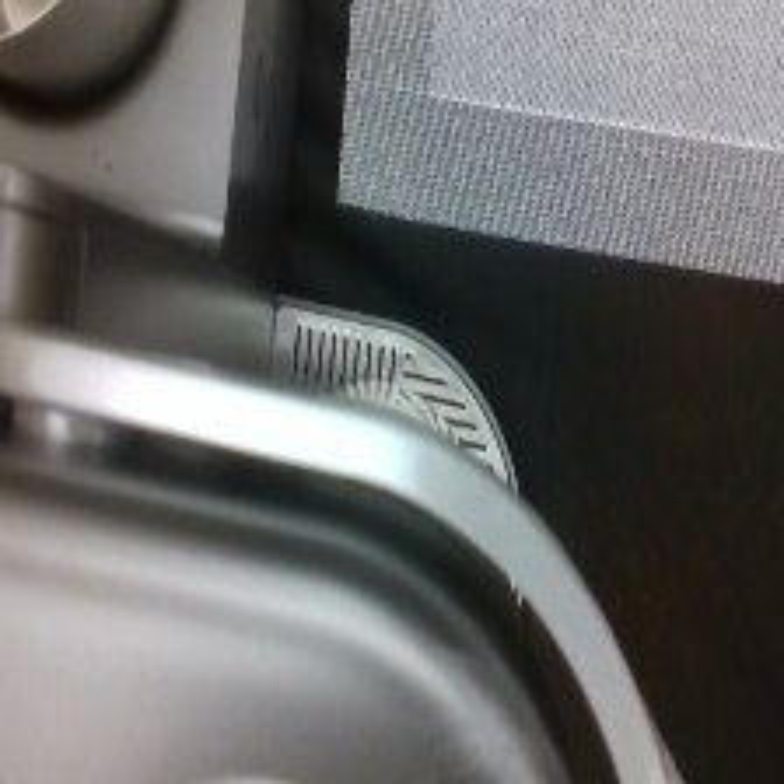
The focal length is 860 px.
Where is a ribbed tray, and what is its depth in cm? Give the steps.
Pixel: (411, 390)
Endpoints: (277, 320), (494, 425)
Span in pixels = √((494 − 277)² + (425 − 320)²) = 241 px
Real span ≈ 10.8 cm
Depth = focal length × real span ÷ span in pixels = 860 × 10.8 ÷ 241 = 38.5 cm
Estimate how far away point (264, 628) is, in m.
0.121
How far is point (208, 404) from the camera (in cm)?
13.2
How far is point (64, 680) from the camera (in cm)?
12.1
